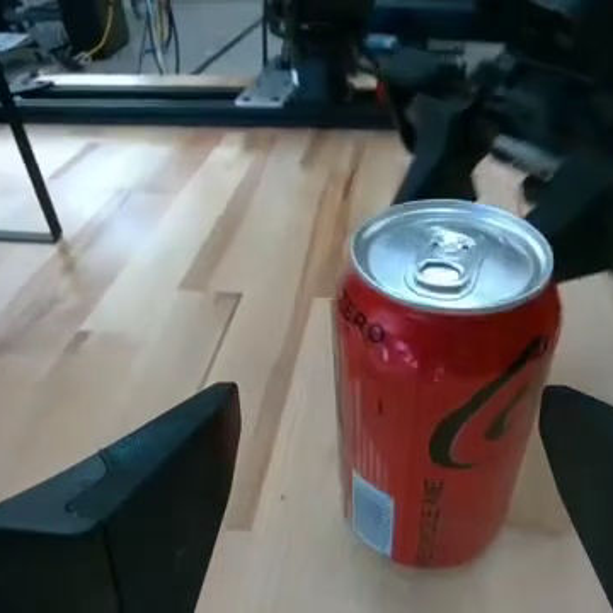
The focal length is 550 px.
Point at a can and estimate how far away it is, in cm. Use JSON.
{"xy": [446, 307], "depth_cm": 12.9}
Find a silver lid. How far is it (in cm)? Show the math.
Location: (446, 254)
Edge pixels: (350, 250), (553, 264)
Size in the image = √((553 - 350)² + (264 - 250)²) = 203 px
Physical size ≈ 5.2 cm
Depth = focal length × physical size / size in the image = 550 × 5.2 / 203 = 14.1 cm
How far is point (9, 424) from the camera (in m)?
0.26
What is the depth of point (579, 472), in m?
0.09
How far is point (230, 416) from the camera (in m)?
0.10
